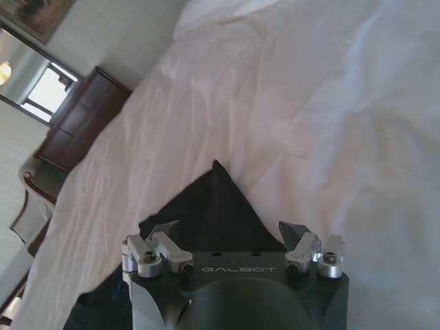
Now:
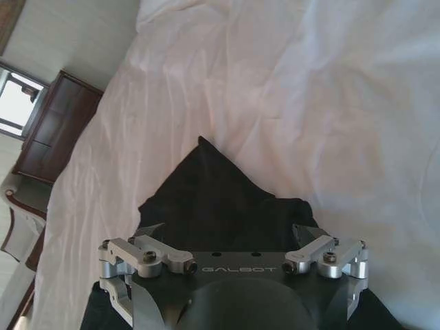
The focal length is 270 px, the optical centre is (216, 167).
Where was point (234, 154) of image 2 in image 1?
[248, 188]
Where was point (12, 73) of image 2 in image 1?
[52, 63]
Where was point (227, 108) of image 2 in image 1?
[248, 135]
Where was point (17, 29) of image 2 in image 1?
[64, 22]
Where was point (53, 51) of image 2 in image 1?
[93, 47]
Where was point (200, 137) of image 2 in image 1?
[215, 161]
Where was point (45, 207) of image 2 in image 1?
[56, 197]
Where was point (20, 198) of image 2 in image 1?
[37, 182]
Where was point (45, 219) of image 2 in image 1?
[54, 207]
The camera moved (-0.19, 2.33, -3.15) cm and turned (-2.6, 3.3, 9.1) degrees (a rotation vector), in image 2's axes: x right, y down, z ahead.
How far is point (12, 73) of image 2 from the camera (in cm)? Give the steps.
Match in image 1: (52, 63)
Lens distortion: small
With the camera's turn undone = (52, 63) rotated by (2.6, -3.3, -9.1) degrees = (10, 75)
Disparity in x = 10 - 12 = -2 px, too small to triangulate
Depth by eye ≈ 278.9 cm
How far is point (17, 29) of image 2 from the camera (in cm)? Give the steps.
Match in image 1: (64, 22)
Lens distortion: small
With the camera's turn undone = (64, 22) rotated by (2.6, -3.3, -9.1) degrees = (15, 29)
Disparity in x = 15 - 17 = -2 px, too small to triangulate
Depth by eye ≈ 271.6 cm
